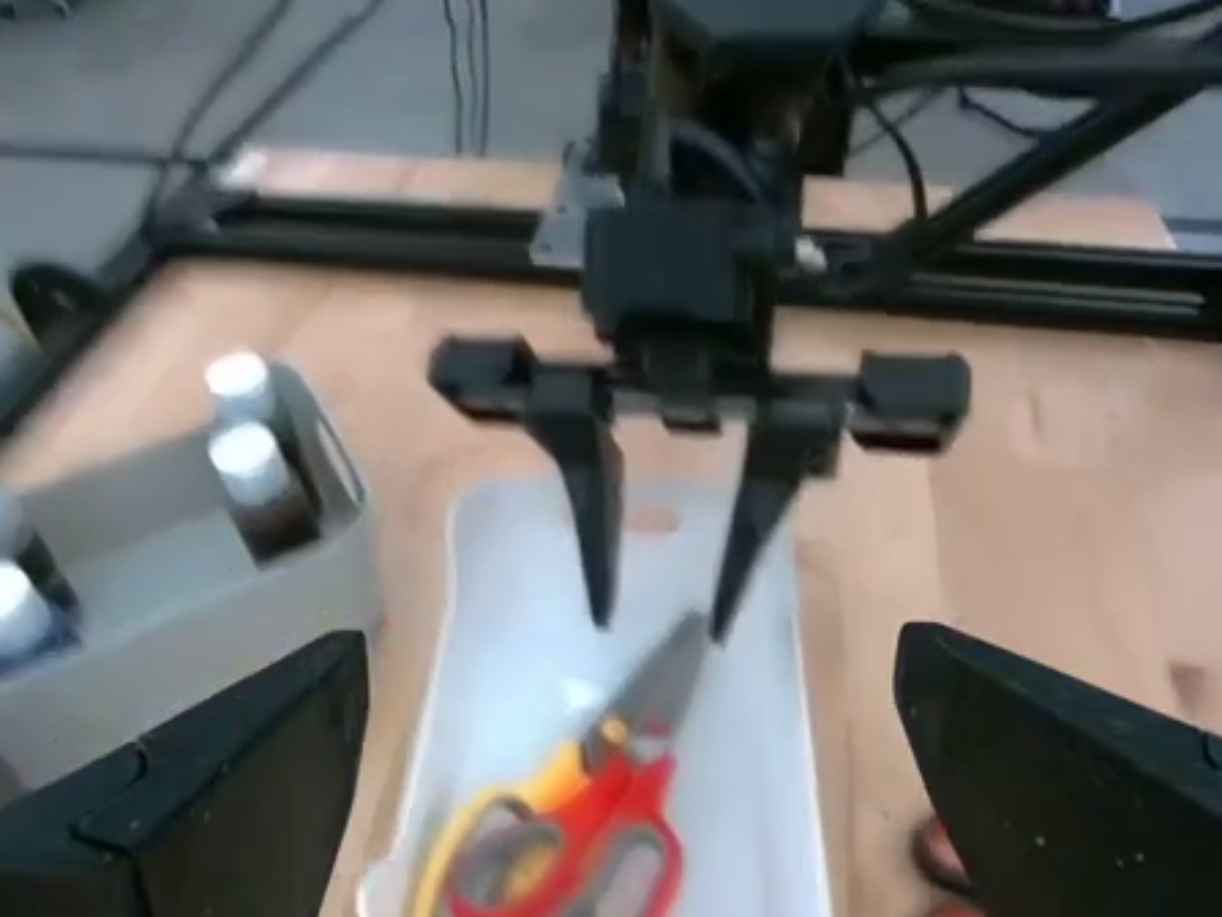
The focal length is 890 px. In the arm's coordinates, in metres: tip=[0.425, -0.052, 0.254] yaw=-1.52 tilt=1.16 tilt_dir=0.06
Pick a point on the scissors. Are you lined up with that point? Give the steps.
Scissors: pixel (552, 877)
Spot straight below the gripper: below the picture
Offset right in the picture ≈ -0.012 m
Offset up in the picture ≈ 0.066 m
Picture right, in the arm's axes = (cos(yaw), sin(yaw)) = (cos(-1.52), sin(-1.52)) = (0.051, -0.999)
Picture up, in the arm's axes = (-sin(yaw), cos(yaw)) = (0.999, 0.051)
Move = offset right · picture right + offset up · picture up = -0.012 · (0.051, -0.999) + 0.066 · (0.999, 0.051) = (0.065, 0.015) m
New position = tip + move = (0.425, -0.052) + (0.065, 0.015) = (0.490, -0.037) m
Distance to move = √(0.065² + 0.015²) = 0.067 m
Lined up (within 0.02 m)? 0.067 ≥ 0.02, so no
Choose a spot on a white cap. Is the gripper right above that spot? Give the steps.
White cap: pixel (249, 462)
Spot straight below the gripper: below the picture
Offset right in the picture ≈ -0.136 m
Offset up in the picture ≈ 0.207 m
Picture right, in the arm's axes = (cos(yaw), sin(yaw)) = (cos(-1.52), sin(-1.52)) = (0.051, -0.999)
Picture up, in the arm's axes = (-sin(yaw), cos(yaw)) = (0.999, 0.051)
Move = offset right · picture right + offset up · picture up = -0.136 · (0.051, -0.999) + 0.207 · (0.999, 0.051) = (0.200, 0.146) m
New position = tip + move = (0.425, -0.052) + (0.200, 0.146) = (0.625, 0.094) m
Distance to move = √(0.200² + 0.146²) = 0.248 m
Lined up (within 0.02 m)? 0.248 ≥ 0.02, so no
